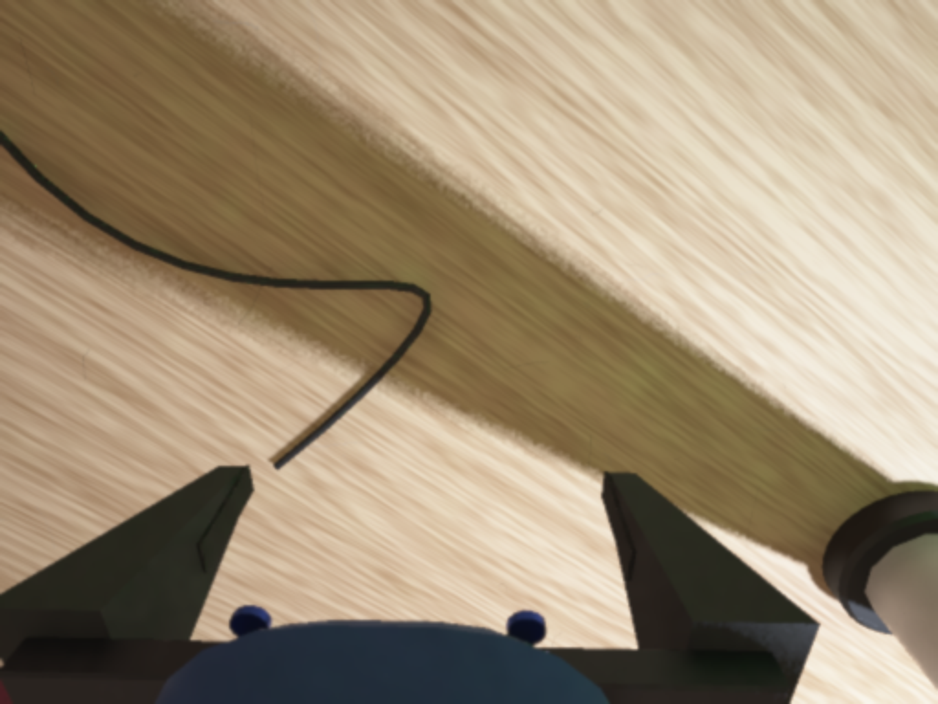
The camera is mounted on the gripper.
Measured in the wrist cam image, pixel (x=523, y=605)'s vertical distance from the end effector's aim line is 21.4 centimeters down.
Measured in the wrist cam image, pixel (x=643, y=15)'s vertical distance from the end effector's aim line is 10.8 centimeters up.
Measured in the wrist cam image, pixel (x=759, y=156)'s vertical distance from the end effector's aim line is 5.3 centimeters up.
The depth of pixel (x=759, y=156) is 25.2 centimeters.
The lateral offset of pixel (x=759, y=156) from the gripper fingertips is 13.7 centimeters right.
